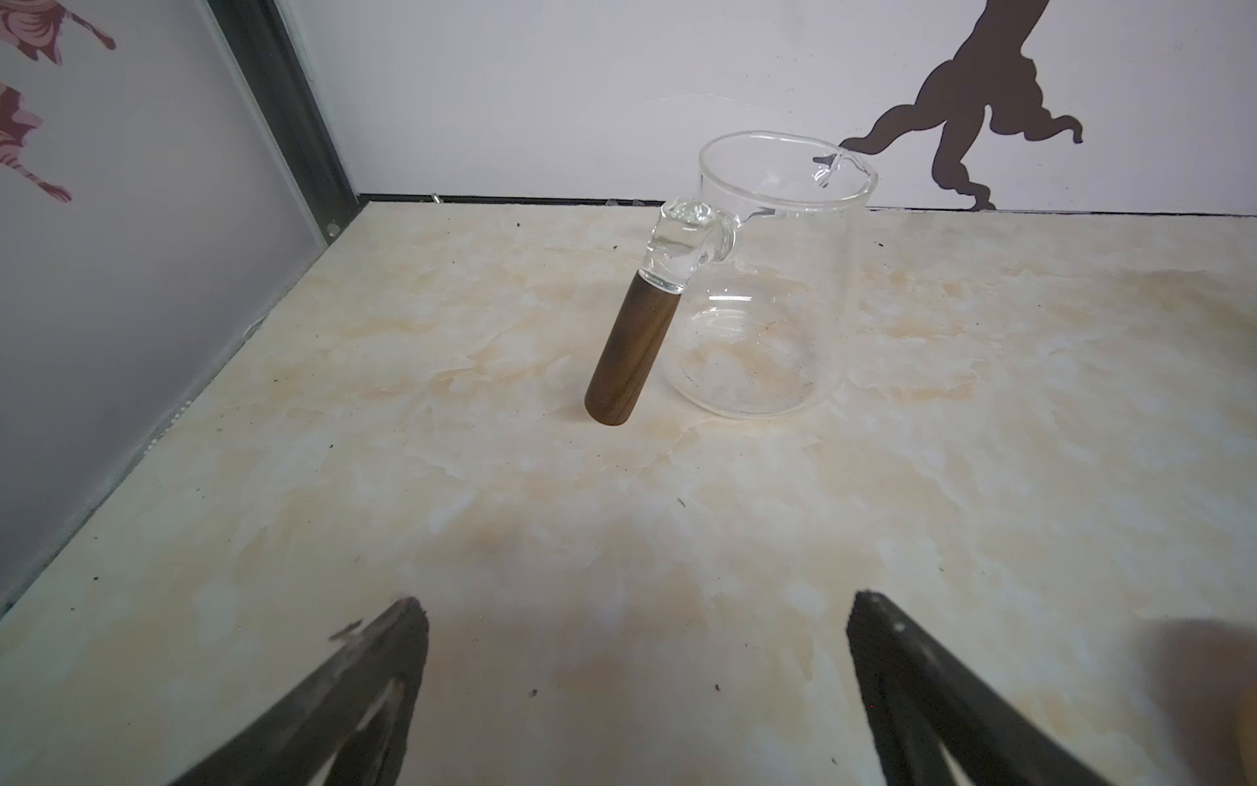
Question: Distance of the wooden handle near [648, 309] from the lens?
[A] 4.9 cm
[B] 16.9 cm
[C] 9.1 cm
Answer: B

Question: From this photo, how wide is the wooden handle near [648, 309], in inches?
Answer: 0.8 in

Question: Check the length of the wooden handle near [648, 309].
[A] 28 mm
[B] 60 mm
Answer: B

